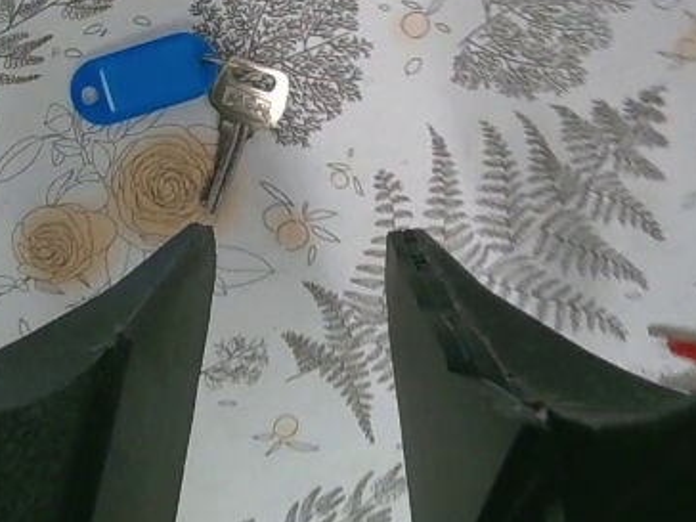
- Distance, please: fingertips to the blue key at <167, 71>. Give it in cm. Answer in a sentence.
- Measured from the fingertips, the blue key at <167, 71> is 10.8 cm away.
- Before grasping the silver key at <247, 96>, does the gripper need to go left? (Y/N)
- Y.
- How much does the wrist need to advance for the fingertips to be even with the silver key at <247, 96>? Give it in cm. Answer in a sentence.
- In the pointing direction, the distance still to close between the jaws and the silver key at <247, 96> is 9.0 cm.
